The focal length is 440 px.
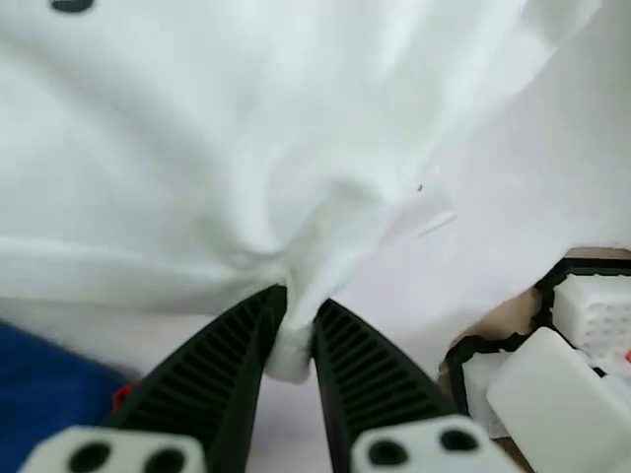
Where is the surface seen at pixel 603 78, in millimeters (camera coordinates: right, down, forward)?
(97, -53, 150)

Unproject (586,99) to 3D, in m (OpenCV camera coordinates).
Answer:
(0.093, -0.047, 0.153)

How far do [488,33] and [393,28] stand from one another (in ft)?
0.101

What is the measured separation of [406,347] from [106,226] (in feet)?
0.437

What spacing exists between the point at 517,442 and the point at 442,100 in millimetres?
139

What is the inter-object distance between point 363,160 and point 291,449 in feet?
0.485

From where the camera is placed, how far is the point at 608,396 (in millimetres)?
163

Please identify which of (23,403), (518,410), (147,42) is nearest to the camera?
(147,42)

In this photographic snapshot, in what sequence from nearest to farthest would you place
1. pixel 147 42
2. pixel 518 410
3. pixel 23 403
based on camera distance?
pixel 147 42 → pixel 23 403 → pixel 518 410

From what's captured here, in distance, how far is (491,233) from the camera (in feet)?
0.575

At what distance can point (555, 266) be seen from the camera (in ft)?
0.655

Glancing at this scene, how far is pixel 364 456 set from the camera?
0.080 m

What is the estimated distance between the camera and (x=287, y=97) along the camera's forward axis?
14.0cm

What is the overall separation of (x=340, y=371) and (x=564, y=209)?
0.124 meters

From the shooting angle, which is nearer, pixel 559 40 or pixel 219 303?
pixel 559 40

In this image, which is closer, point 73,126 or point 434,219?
point 73,126

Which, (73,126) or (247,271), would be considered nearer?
(73,126)

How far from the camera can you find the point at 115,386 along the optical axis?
6.04 inches

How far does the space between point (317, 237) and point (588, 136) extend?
0.345ft

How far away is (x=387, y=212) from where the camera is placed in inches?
6.12

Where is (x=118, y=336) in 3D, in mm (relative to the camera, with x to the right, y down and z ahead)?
(-68, 35, 154)

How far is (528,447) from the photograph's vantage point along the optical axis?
6.96 inches

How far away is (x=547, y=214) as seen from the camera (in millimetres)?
178
